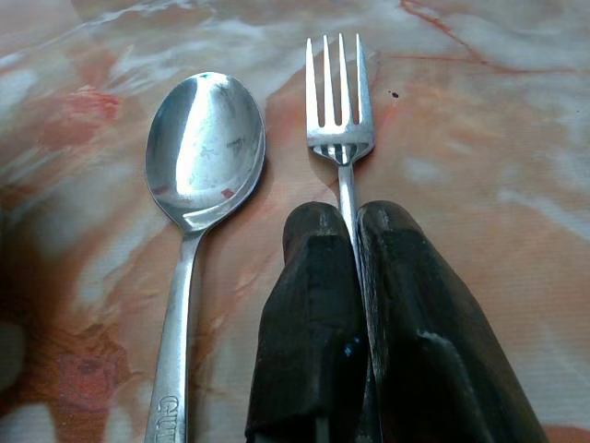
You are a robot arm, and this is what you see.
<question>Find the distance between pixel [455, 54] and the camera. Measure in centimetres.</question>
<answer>about 16.4 cm</answer>
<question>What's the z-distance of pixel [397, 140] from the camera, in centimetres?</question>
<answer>about 13.5 cm</answer>
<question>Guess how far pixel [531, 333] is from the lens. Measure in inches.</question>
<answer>about 3.6 in</answer>
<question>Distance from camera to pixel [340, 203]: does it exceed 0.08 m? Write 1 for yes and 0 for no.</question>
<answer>1</answer>
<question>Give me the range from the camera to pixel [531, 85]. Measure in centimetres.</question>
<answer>about 14.7 cm</answer>
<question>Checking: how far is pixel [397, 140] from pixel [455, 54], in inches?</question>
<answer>about 2.5 in</answer>
